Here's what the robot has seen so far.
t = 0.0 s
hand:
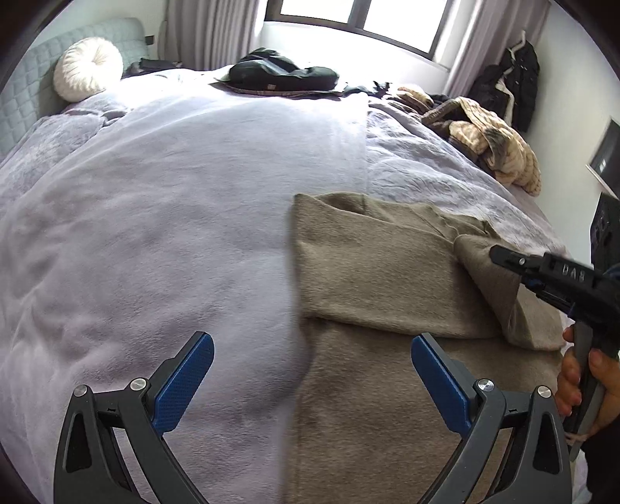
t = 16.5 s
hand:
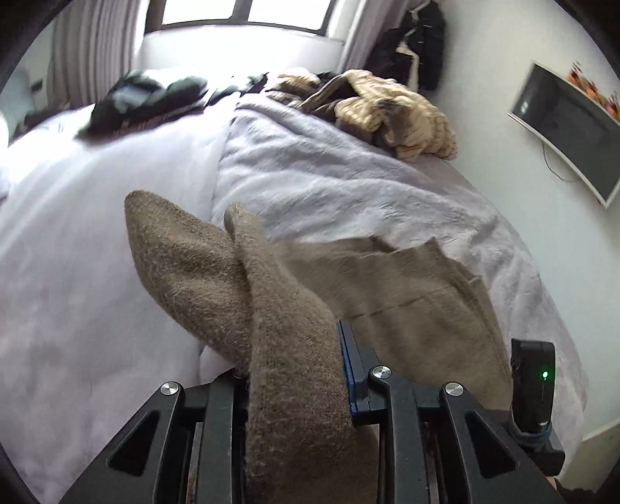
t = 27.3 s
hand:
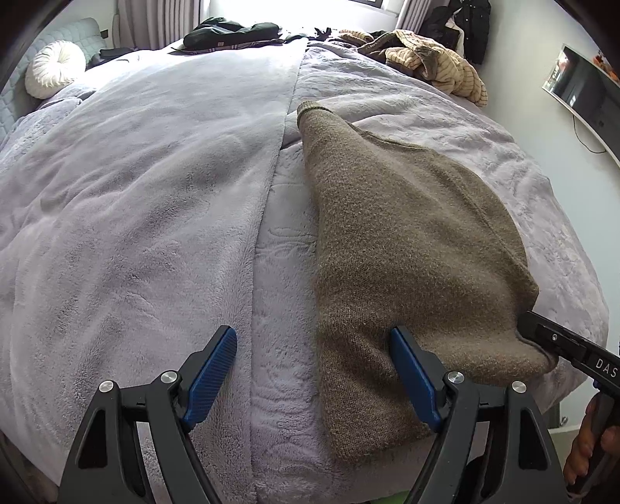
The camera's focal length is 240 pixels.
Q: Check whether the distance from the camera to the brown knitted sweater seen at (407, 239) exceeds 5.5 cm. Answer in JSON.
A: {"result": true}
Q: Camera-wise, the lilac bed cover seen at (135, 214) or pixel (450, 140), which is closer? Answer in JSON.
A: {"result": "lilac bed cover seen at (135, 214)"}
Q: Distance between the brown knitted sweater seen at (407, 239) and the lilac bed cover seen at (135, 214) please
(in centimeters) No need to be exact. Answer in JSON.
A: {"result_cm": 20}
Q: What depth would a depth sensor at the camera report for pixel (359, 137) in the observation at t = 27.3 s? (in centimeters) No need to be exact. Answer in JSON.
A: {"result_cm": 18}
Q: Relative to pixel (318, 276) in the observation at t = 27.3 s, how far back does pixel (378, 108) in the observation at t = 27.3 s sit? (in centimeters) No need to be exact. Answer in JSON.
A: {"result_cm": 20}
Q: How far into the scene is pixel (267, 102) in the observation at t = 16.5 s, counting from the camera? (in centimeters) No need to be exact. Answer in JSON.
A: {"result_cm": 54}
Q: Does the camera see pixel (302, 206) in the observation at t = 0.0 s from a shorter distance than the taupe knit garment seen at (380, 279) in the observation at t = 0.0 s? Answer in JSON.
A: {"result": false}
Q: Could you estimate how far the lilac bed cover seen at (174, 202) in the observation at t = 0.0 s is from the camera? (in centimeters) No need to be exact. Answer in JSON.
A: {"result_cm": 22}
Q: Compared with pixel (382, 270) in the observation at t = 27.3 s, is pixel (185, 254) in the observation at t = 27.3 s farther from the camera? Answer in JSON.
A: {"result": true}
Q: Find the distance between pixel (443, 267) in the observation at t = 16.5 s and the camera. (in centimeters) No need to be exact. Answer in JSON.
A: {"result_cm": 30}
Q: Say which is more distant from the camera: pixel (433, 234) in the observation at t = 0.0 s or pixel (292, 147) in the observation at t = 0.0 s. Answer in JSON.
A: {"result": "pixel (292, 147) in the observation at t = 0.0 s"}
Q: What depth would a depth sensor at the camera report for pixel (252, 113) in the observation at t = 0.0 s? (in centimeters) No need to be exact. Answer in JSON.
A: {"result_cm": 37}
